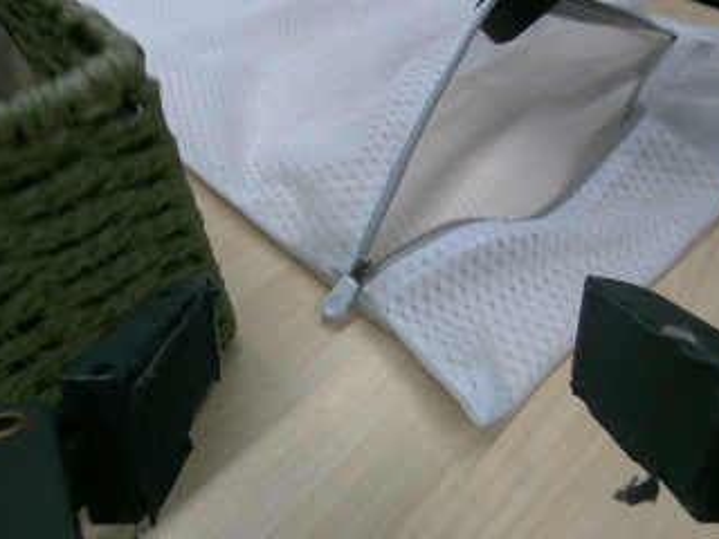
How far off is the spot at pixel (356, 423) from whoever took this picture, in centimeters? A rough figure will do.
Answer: 18 cm
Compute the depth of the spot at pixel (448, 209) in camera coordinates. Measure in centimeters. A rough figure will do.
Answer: 25 cm
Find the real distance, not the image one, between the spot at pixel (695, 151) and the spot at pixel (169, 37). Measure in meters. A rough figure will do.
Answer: 0.35 m
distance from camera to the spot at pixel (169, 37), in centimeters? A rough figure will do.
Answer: 34 cm
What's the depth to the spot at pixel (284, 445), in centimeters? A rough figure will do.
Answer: 18 cm
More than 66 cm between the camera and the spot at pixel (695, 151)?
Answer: no
